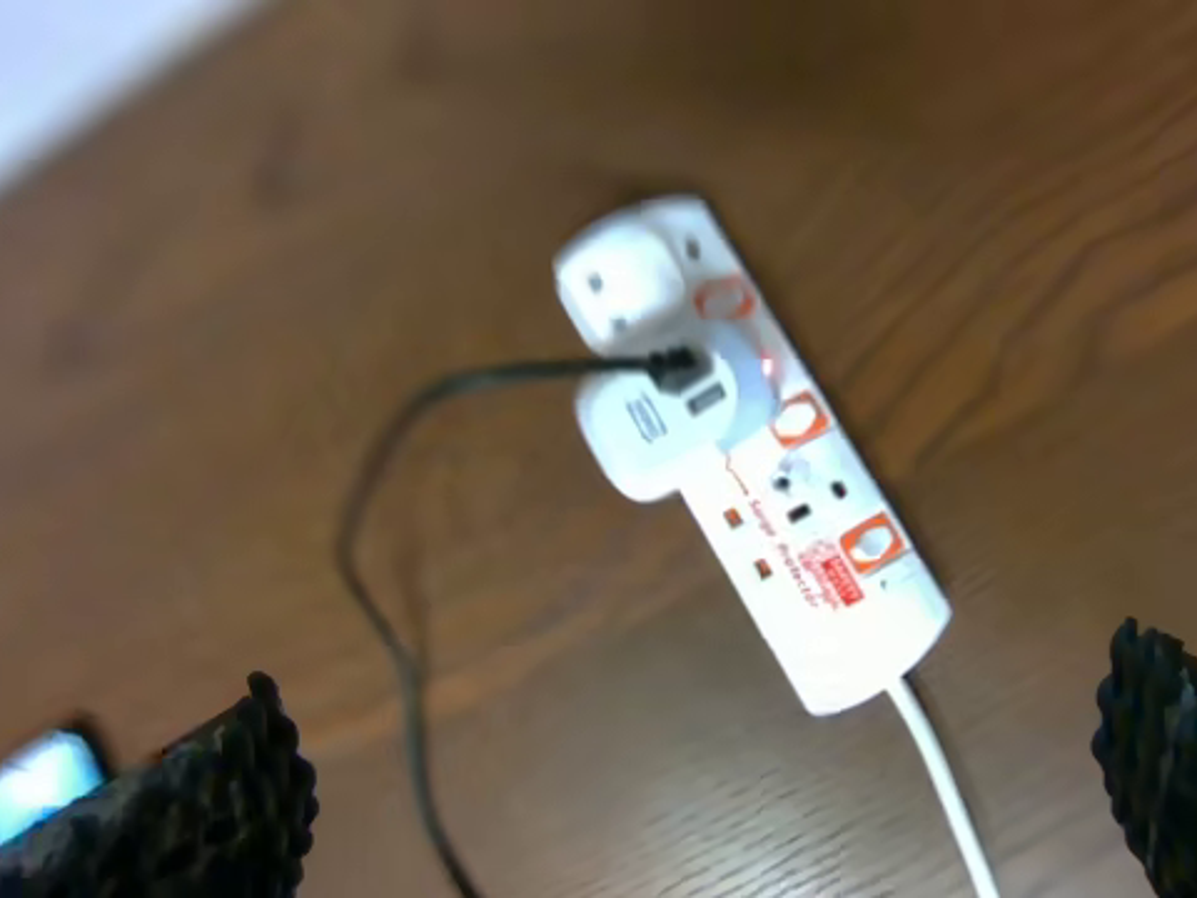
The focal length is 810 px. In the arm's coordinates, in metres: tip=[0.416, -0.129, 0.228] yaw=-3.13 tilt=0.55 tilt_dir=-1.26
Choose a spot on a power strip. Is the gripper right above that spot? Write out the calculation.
Power strip: pixel (799, 522)
Going straight down, the gripper lands at: (778, 590)
Offset right in the picture: about 0.008 m
Offset up in the picture: about 0.025 m
Picture right, in the arm's axes = (cos(yaw), sin(yaw)) = (cos(-3.13), sin(-3.13)) = (-1.000, -0.012)
Picture up, in the arm's axes = (-sin(yaw), cos(yaw)) = (0.012, -1.000)
Move = offset right * picture right + offset up * picture up = 0.008 * (-1.000, -0.012) + 0.025 * (0.012, -1.000) = (-0.008, -0.025) m
Goal = tip + move = (0.416, -0.129) + (-0.008, -0.025) = (0.408, -0.154) m
Distance to move = sqrt((-0.008)^2 + (-0.025)^2) = 0.026 m
Lined up (within 0.02 m)? 0.026 >= 0.02, so no
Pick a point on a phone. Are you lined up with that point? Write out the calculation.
Phone: pixel (51, 772)
Going straight down, the gripper lands at: (778, 590)
Offset right in the picture: about -0.341 m
Offset up in the picture: about -0.095 m
Picture right, in the arm's axes = (cos(yaw), sin(yaw)) = (cos(-3.13), sin(-3.13)) = (-1.000, -0.012)
Picture up, in the arm's axes = (-sin(yaw), cos(yaw)) = (0.012, -1.000)
Move = offset right * picture right + offset up * picture up = -0.341 * (-1.000, -0.012) + (-0.095) * (0.012, -1.000) = (0.340, 0.099) m
Goal = tip + move = (0.416, -0.129) + (0.340, 0.099) = (0.756, -0.030) m
Distance to move = sqrt(0.340^2 + 0.099^2) = 0.354 m
Lined up (within 0.02 m)? 0.354 >= 0.02, so no
